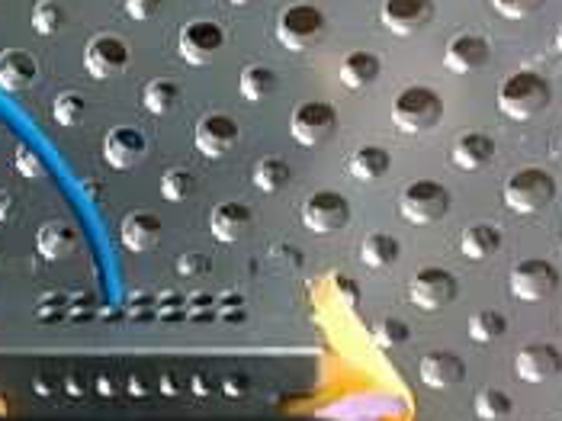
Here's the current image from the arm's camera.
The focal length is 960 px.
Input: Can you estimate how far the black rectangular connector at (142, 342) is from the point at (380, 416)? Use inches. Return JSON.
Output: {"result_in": 1.2}
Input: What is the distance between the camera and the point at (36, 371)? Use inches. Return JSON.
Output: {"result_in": 4.6}
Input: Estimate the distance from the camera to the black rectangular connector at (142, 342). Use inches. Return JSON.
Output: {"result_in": 4.7}
